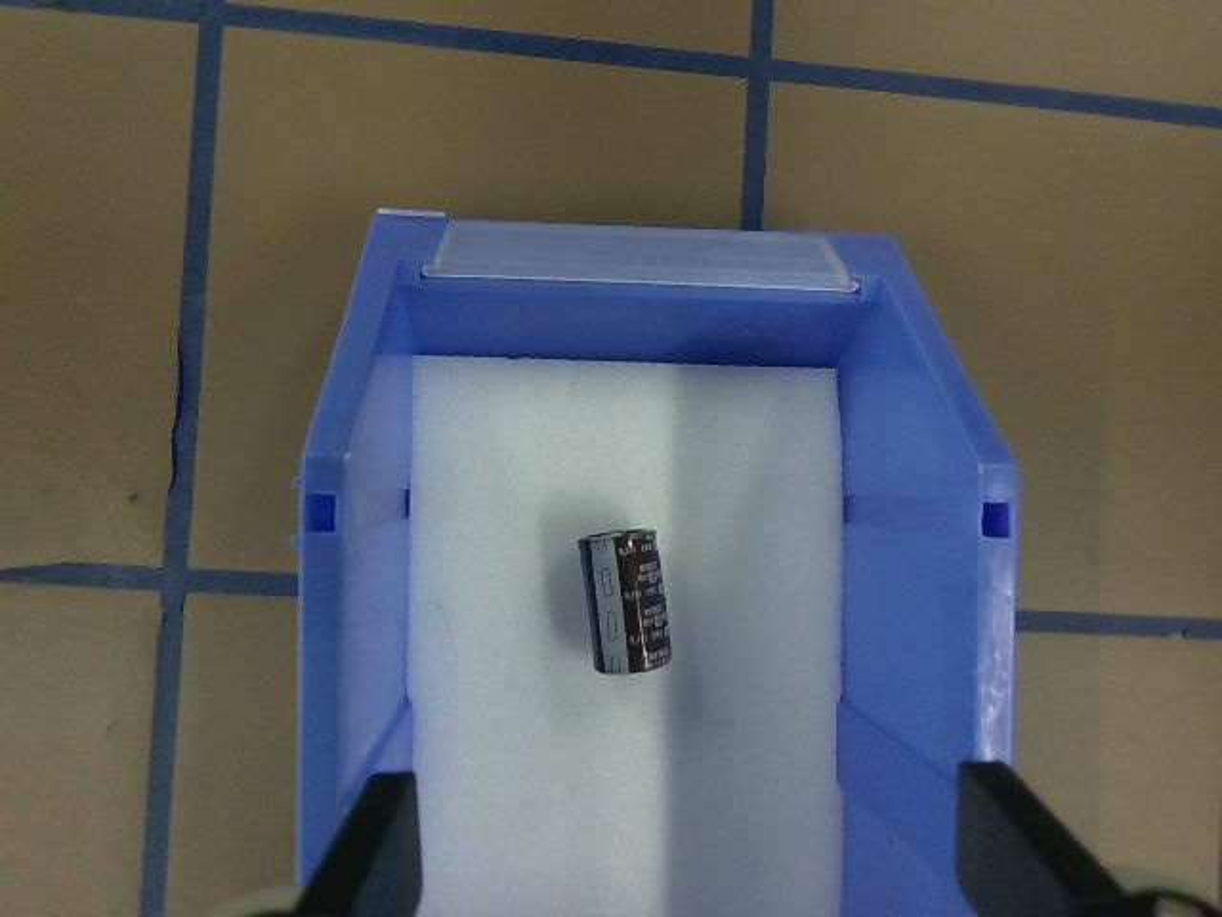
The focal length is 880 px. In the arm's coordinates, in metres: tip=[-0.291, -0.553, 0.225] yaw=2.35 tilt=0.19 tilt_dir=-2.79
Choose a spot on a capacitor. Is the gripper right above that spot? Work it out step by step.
Capacitor: at (621, 564)
Spot straight below the gripper: (612, 652)
Offset right in the picture ≈ 0.003 m
Offset up in the picture ≈ 0.033 m
Picture right, in the arm's axes = (cos(yaw), sin(yaw)) = (cos(2.35), sin(2.35)) = (-0.703, 0.711)
Picture up, in the arm's axes = (-sin(yaw), cos(yaw)) = (-0.711, -0.703)
Move = offset right × picture right + offset up × picture up = 0.003 × (-0.703, 0.711) + 0.033 × (-0.711, -0.703) = (-0.026, -0.021) m
Target = tip + move = (-0.291, -0.553) + (-0.026, -0.021) = (-0.317, -0.574) m
Length of the move = √((-0.026)² + (-0.021)²) = 0.033 m
Lined up (within 0.02 m)? 0.033 ≥ 0.02, so no
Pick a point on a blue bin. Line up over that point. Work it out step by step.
Blue bin: at (451, 287)
Spot straight below the gripper: (612, 652)
Offset right in the picture ≈ -0.059 m
Offset up in the picture ≈ 0.134 m
Picture right, in the arm's axes = (cos(yaw), sin(yaw)) = (cos(2.35), sin(2.35)) = (-0.703, 0.711)
Picture up, in the arm's axes = (-sin(yaw), cos(yaw)) = (-0.711, -0.703)
Move = offset right × picture right + offset up × picture up = -0.059 × (-0.703, 0.711) + 0.134 × (-0.711, -0.703) = (-0.054, -0.136) m
Target = tip + move = (-0.291, -0.553) + (-0.054, -0.136) = (-0.345, -0.689) m
Length of the move = √((-0.054)² + (-0.136)²) = 0.146 m
Already lined up (within 0.02 m)? 0.146 ≥ 0.02, so no
